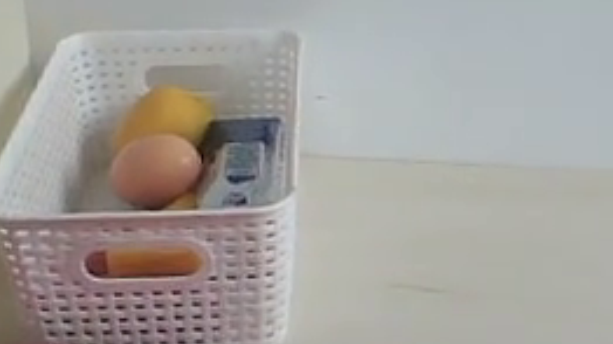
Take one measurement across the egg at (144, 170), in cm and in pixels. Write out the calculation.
Actual size ≈ 5.1 cm
Endpoints: (111, 170), (200, 170)
Apparent size = 200 − 111 = 89 px
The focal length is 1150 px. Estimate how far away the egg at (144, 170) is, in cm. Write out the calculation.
Distance from the camera = focal length × actual size / apparent size = 1150 × 5.1 / 89 = 65.9 cm
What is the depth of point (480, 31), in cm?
70.1
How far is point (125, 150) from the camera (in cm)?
65.3
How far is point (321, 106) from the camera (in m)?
0.74
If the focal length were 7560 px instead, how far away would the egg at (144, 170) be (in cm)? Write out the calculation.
Distance from the camera = focal length × actual size / apparent size = 7560 × 5.1 / 89 = 433.2 cm
